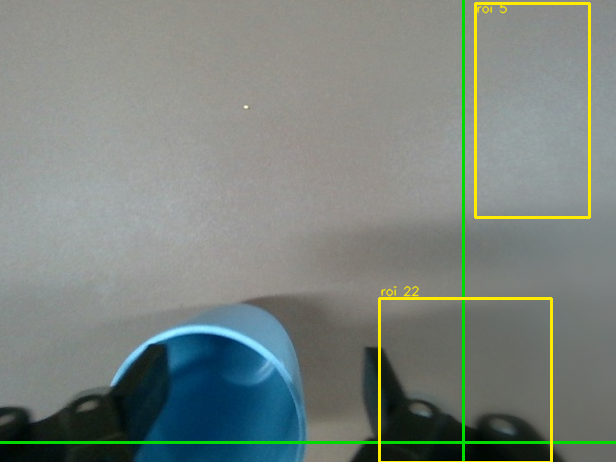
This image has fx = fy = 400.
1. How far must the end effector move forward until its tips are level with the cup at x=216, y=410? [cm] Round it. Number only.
6
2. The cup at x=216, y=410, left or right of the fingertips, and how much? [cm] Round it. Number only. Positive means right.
-3
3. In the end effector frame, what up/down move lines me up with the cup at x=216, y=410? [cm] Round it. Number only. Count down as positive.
5
